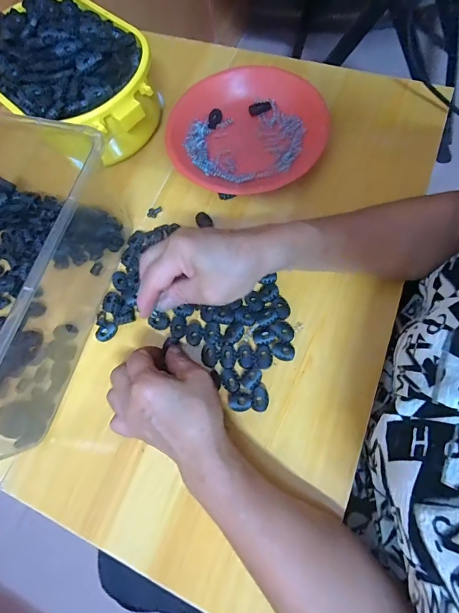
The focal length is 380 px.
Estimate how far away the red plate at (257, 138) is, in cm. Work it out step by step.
Edge pixels: (165, 128), (330, 128)
Physical size ≈ 20.6 cm
Size in pixels = 330 - 165 = 165 px
Distance = focal length × physical size / size in pixels = 380 × 20.6 / 165 = 47.4 cm
